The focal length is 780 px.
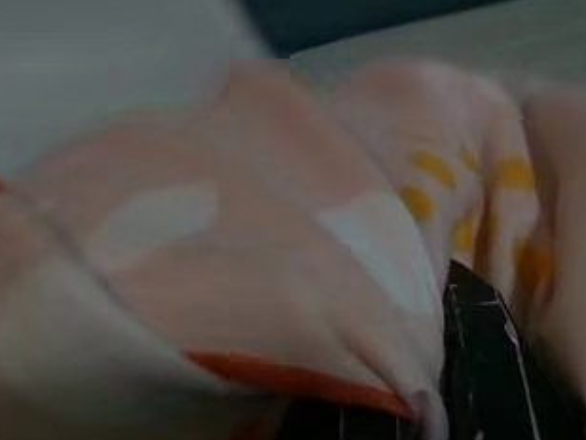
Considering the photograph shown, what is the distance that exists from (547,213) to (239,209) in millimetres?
50

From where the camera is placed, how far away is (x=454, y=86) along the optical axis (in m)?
0.129

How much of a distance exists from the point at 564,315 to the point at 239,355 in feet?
0.129

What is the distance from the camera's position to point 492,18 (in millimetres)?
921

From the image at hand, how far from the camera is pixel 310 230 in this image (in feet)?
0.265

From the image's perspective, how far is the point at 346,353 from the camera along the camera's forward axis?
0.070 meters

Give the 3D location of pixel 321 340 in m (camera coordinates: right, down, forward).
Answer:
(0.003, 0.011, 0.070)

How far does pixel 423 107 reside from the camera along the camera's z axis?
0.401ft

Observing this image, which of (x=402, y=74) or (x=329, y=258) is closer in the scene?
(x=329, y=258)

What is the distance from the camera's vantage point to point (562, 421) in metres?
0.069

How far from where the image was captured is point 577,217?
4.10 inches

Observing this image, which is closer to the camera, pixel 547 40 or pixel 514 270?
pixel 514 270

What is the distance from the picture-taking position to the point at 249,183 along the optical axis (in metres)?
0.089

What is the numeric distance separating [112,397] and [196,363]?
0.41 inches

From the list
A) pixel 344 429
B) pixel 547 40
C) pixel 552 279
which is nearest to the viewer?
pixel 344 429

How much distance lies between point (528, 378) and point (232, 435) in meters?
0.030

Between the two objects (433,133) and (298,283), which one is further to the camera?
(433,133)

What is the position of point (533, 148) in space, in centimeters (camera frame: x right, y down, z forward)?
(3.9, -1.2, 12.3)

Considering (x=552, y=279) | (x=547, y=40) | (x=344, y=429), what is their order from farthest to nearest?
1. (x=547, y=40)
2. (x=552, y=279)
3. (x=344, y=429)

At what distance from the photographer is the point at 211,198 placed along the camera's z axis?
87 mm

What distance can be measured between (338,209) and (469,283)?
1.7 cm

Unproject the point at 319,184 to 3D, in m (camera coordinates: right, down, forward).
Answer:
(0.003, -0.004, 0.089)
